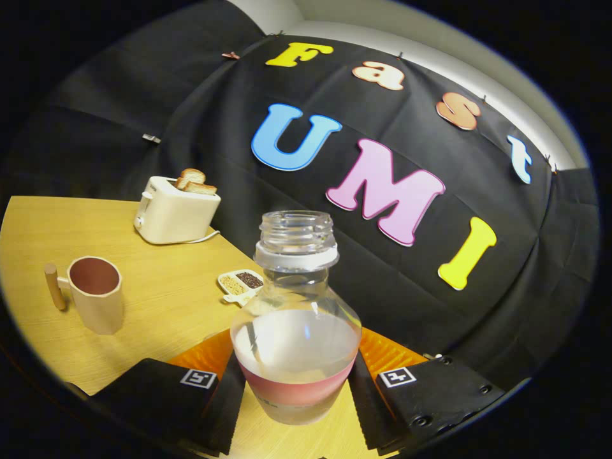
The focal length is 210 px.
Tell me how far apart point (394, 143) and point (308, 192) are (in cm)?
37.5

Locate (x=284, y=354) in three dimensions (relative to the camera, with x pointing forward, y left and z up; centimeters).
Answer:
(7.4, 0.9, -6.1)

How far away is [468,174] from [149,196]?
3.295 ft

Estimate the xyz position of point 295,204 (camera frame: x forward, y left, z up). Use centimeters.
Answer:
(71.2, 3.6, 9.9)

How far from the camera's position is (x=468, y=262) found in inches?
23.00

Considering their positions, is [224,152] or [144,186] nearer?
[224,152]

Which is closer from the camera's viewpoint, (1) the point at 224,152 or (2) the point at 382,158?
(2) the point at 382,158

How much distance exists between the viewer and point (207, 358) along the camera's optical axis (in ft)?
0.266

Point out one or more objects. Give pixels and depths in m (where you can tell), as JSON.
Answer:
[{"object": "beige cup", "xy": [95, 293]}, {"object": "wooden table", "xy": [167, 299], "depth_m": 0.299}, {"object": "clear bottle", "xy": [297, 332]}, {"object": "cream toaster", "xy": [174, 215], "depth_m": 0.425}]

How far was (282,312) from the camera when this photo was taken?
8.2cm

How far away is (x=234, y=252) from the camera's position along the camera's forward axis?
2.143 feet

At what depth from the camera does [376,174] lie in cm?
65.4

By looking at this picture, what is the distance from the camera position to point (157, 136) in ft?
2.573

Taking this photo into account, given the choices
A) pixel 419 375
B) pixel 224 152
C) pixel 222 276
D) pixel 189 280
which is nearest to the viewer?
pixel 419 375

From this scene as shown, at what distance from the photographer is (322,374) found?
73 millimetres

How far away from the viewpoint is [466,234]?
0.588 meters

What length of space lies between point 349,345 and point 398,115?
862 mm

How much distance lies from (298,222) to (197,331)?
32.2cm
